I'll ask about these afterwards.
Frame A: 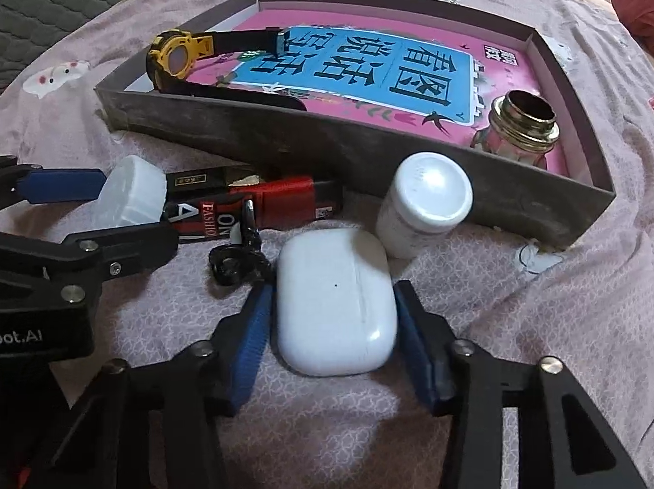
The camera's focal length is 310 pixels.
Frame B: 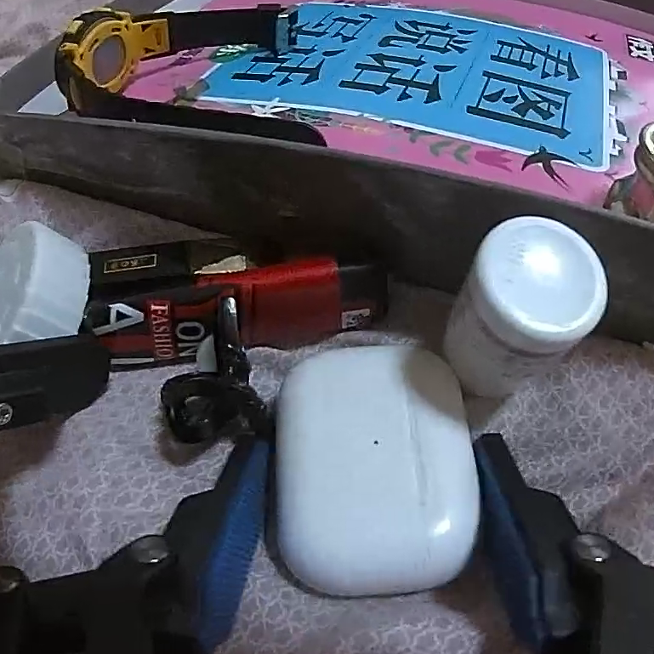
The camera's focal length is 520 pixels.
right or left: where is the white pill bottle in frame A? right
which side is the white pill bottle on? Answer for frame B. right
